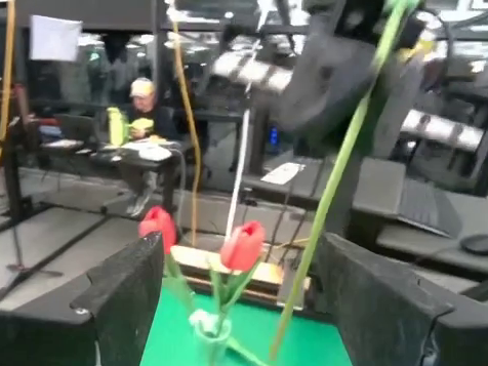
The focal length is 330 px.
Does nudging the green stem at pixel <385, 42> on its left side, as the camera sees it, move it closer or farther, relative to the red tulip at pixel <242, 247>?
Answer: farther
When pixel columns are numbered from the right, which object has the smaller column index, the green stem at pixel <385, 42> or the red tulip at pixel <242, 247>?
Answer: the green stem
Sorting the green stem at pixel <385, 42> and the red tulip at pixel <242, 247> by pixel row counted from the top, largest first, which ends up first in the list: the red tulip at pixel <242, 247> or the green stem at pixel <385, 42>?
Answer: the red tulip
